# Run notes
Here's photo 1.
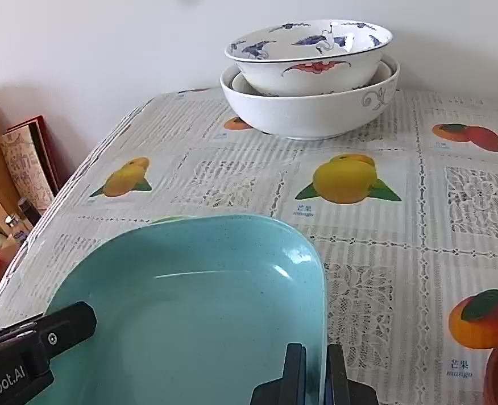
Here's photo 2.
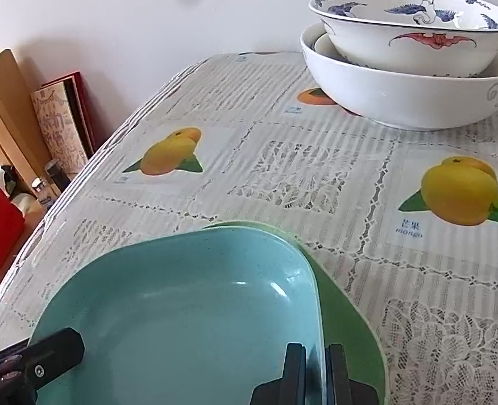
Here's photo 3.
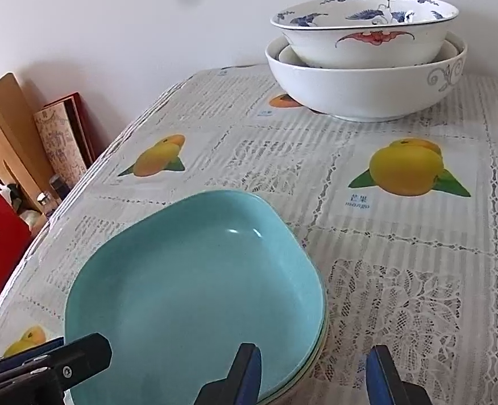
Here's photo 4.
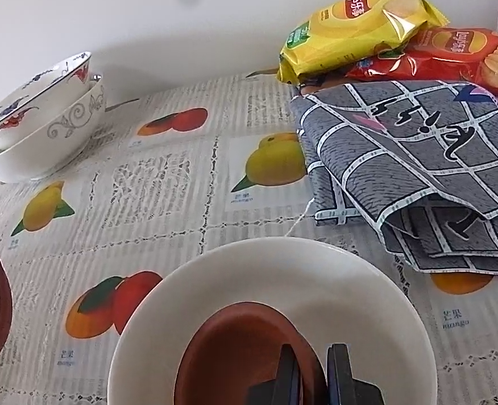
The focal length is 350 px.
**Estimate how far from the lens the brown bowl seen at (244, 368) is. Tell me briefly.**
11.5 cm.

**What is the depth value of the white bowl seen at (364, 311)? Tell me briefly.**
Looks like 13.2 cm.

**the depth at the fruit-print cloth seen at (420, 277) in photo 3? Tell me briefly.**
Roughly 18.1 cm.

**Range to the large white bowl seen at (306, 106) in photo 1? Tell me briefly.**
Somewhere near 30.7 cm.

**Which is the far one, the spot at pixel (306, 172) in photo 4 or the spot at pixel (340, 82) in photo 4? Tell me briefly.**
Looks like the spot at pixel (340, 82) in photo 4.

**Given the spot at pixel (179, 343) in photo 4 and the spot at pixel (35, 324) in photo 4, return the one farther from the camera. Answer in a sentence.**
It's the spot at pixel (35, 324) in photo 4.

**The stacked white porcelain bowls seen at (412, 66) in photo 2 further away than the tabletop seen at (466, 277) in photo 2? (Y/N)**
Y

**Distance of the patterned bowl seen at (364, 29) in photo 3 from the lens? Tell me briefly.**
23.4 cm from the camera.

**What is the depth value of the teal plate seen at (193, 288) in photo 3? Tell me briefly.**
Roughly 20.9 cm.

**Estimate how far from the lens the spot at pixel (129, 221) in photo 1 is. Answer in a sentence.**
The spot at pixel (129, 221) in photo 1 sits about 33.1 cm away.

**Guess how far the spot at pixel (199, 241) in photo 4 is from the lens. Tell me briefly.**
24.5 cm from the camera.

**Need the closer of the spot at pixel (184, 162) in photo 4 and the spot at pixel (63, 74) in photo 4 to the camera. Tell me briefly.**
Looks like the spot at pixel (184, 162) in photo 4.

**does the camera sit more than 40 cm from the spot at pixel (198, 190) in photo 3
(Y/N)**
N

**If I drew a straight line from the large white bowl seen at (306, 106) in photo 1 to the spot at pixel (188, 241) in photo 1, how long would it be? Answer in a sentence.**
They're about 18.8 cm apart.

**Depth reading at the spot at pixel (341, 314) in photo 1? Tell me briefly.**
Roughly 21.0 cm from the viewpoint.

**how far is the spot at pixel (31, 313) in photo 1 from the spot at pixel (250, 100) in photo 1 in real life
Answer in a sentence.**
It's about 28.6 cm.

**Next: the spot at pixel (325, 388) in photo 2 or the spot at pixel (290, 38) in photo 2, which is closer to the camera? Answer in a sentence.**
The spot at pixel (325, 388) in photo 2 is closer to the camera.

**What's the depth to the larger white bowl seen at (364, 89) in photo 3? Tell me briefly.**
25.8 cm from the camera.

